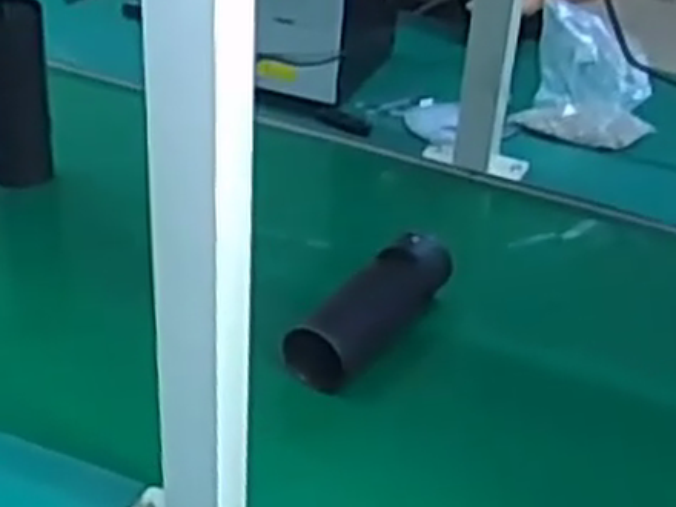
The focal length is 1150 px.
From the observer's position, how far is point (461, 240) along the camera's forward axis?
4.078ft

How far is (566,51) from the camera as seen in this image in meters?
1.209

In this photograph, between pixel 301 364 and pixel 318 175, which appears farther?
pixel 318 175

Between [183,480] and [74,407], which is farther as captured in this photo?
[74,407]

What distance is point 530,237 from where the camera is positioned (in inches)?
50.63

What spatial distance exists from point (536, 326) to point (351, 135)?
314mm

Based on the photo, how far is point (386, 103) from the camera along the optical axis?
1.273m

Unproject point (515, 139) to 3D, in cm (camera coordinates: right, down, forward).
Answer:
(19.2, -12.3, 124.9)

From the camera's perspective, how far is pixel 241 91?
0.554m

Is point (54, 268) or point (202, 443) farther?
point (54, 268)

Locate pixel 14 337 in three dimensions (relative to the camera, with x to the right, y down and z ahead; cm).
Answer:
(-32.5, 8.5, 116.2)

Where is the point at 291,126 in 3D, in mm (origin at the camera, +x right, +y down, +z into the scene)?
(-51, -137, 1265)

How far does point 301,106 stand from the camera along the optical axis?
124.0 cm

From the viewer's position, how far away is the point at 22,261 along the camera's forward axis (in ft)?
3.710

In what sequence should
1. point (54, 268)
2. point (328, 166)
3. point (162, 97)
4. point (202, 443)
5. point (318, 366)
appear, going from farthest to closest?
point (328, 166)
point (54, 268)
point (318, 366)
point (202, 443)
point (162, 97)

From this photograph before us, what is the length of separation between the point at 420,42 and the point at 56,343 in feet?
1.755

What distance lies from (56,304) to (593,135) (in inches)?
22.78

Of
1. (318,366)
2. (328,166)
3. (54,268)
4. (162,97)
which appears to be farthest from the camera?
(328,166)

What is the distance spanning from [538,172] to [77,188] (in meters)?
0.488

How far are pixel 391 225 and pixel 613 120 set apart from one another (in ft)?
0.863

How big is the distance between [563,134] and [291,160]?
0.984 feet

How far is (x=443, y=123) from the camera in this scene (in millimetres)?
1202

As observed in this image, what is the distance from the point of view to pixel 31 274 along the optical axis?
113.7 centimetres
